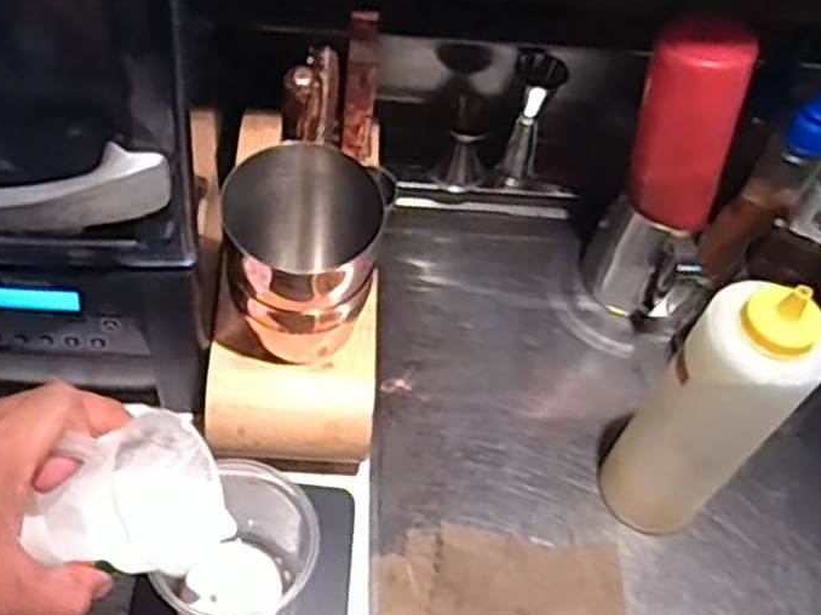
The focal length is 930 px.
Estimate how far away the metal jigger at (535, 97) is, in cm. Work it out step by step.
Opposite edges: (541, 48), (522, 188)
Actual size ≈ 11.5 cm
Size in the image = √((541 - 522)² + (188 - 48)²) = 141 px
Distance from the camera = focal length × actual size / size in the image = 930 × 11.5 / 141 = 75.9 cm
